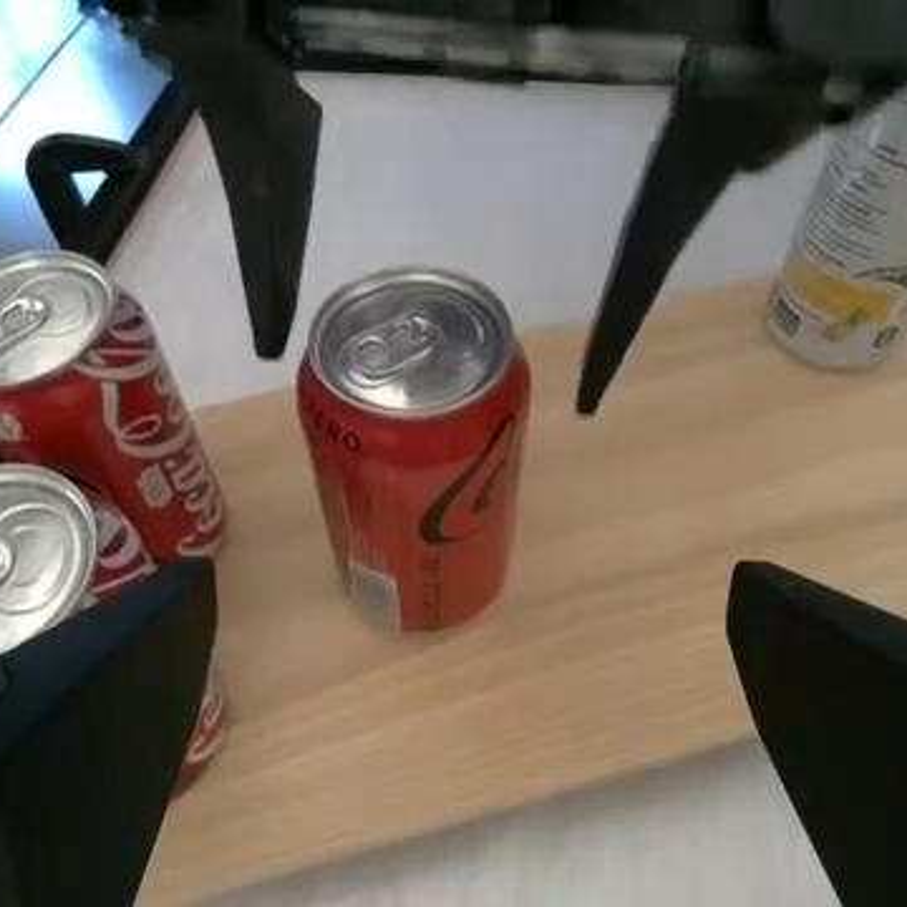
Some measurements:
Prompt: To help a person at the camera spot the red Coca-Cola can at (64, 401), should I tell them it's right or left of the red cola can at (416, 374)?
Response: left

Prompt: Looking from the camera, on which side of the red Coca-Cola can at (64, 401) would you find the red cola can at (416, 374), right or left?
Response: right

